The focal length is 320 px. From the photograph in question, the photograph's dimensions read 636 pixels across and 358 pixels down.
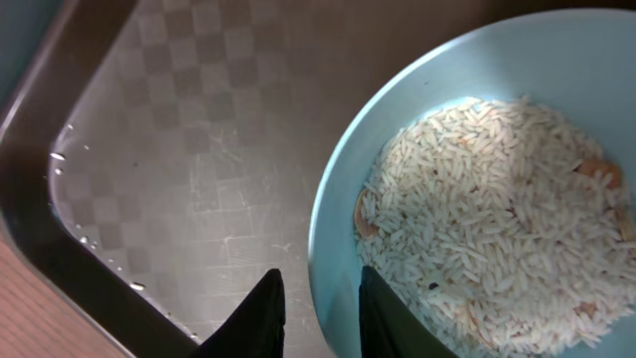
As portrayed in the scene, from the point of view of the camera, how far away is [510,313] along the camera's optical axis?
11.0 cm

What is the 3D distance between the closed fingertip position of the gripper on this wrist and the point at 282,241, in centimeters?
4.3

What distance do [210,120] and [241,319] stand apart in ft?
0.29

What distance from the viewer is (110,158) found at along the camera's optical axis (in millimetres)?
143

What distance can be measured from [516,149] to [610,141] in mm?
27

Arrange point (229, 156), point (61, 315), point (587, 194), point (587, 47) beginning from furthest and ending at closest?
point (61, 315), point (229, 156), point (587, 194), point (587, 47)

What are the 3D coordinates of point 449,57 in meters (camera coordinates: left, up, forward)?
(-0.035, 0.032, 0.084)

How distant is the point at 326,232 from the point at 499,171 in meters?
0.07

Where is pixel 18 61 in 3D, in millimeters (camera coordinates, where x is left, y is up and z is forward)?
(119, 47, 128)

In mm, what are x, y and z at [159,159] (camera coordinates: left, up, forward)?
(68, 8, 140)

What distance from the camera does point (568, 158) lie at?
0.11 meters

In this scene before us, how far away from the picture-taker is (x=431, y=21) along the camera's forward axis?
120mm

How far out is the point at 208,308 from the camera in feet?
0.47

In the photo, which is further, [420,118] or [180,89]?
[180,89]

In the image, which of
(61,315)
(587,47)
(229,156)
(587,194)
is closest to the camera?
(587,47)

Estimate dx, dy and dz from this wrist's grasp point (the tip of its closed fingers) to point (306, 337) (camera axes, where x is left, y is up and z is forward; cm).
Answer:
(0.3, -3.4, 4.3)

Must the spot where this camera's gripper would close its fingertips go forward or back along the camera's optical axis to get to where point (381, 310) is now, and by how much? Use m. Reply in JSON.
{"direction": "back", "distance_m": 0.024}

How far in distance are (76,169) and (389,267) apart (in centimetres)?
14.4

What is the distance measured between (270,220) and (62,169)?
10.1cm

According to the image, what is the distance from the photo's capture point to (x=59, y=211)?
0.486ft

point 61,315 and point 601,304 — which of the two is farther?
point 61,315

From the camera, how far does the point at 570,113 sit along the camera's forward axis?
0.10 metres

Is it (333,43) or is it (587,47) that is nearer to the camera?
(587,47)

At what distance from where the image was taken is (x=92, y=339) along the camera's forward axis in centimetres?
15.6

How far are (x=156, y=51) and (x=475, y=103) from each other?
128mm

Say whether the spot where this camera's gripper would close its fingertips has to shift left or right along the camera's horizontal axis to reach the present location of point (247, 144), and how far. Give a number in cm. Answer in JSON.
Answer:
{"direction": "left", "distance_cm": 2.8}

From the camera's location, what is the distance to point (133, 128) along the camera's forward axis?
14.0 cm
